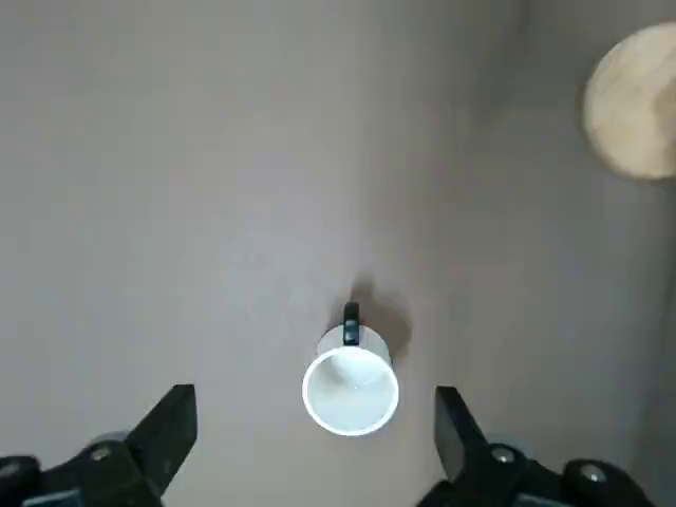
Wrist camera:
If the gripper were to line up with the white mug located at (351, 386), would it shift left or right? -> The answer is right.
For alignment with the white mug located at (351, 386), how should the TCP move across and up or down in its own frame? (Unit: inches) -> You'd move 0.6 inches to the right and 5.6 inches down.
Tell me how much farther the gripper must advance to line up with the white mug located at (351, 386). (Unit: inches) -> I'd say 12.5 inches.
